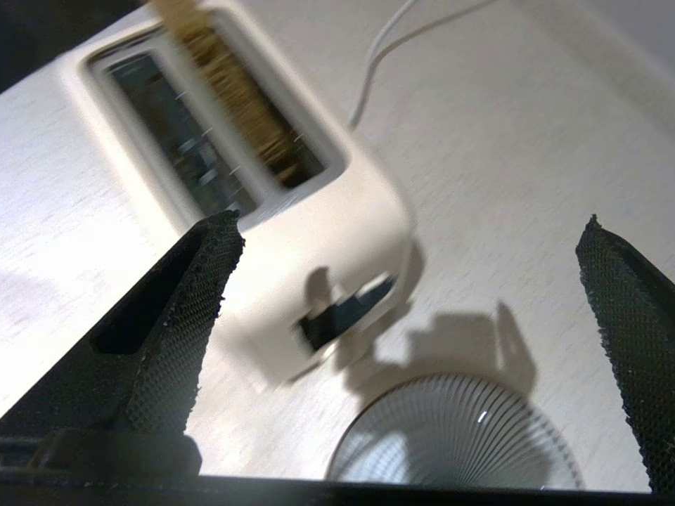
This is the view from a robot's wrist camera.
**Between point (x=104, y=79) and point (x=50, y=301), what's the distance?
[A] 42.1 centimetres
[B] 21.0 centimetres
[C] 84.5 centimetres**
[B]

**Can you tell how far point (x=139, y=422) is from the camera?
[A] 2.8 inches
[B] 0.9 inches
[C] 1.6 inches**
[A]

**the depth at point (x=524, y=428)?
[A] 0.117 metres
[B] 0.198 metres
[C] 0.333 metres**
[C]

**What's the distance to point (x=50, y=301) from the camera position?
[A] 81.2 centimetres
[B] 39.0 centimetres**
[B]

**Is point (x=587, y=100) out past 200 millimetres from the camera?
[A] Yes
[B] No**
[A]

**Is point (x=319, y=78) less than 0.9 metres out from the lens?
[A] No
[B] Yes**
[B]

